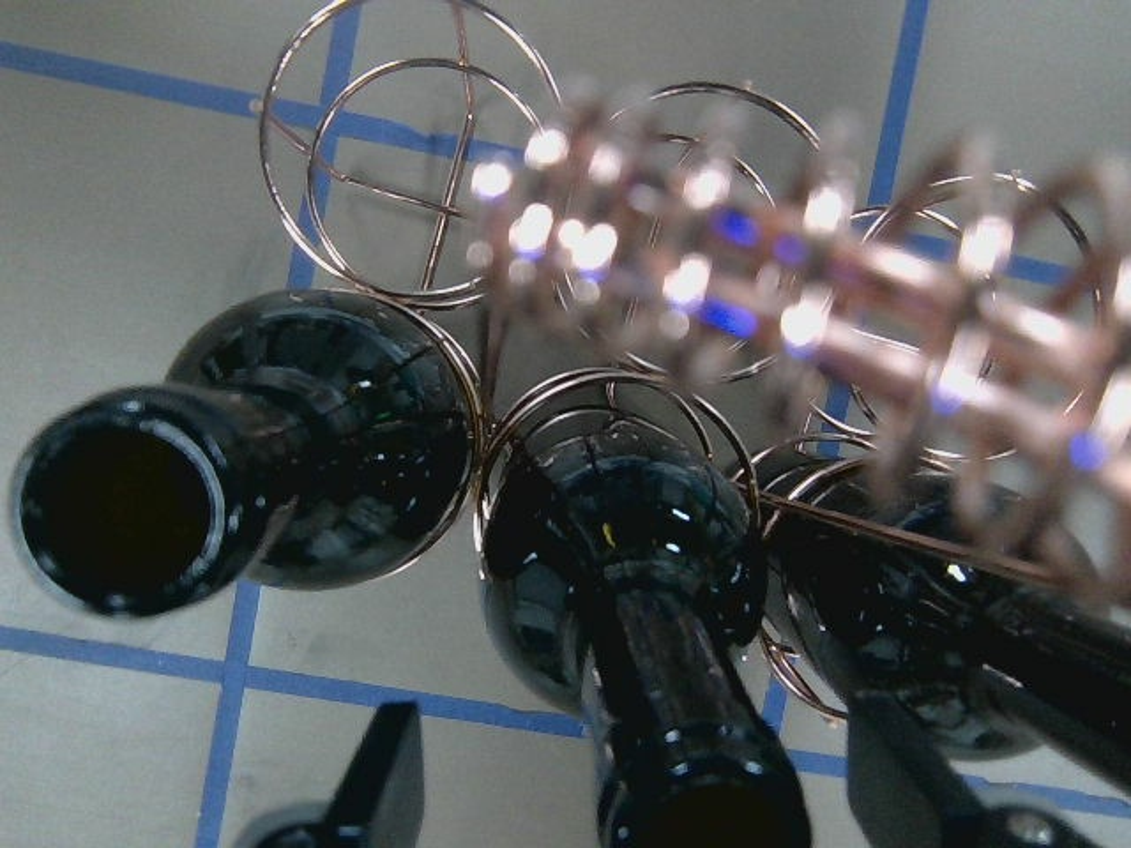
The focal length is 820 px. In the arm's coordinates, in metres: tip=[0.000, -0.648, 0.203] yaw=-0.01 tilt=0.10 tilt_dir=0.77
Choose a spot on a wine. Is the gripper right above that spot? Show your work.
Wine: at (610, 566)
Where the gripper would land: (567, 548)
Error right in the picture ~ -0.002 m
Error up in the picture ~ 0.028 m, ignoring height (the point only appears below the landing spot because of the viewpoint)
Picture right, in the arm's axes = (cos(yaw), sin(yaw)) = (cos(-0.01), sin(-0.01)) = (1.000, -0.010)
Picture up, in the arm's axes = (-sin(yaw), cos(yaw)) = (0.010, 1.000)
Move = error right * picture right + error up * picture up = -0.002 * (1.000, -0.010) + 0.028 * (0.010, 1.000) = (-0.002, 0.028) m
Target = tip + move = (0.000, -0.648) + (-0.002, 0.028) = (-0.002, -0.620) m
Length of the move = sqrt((-0.002)**2 + 0.028**2) = 0.028 m
Lined up (within 0.02 m)? 0.028 >= 0.02, so no
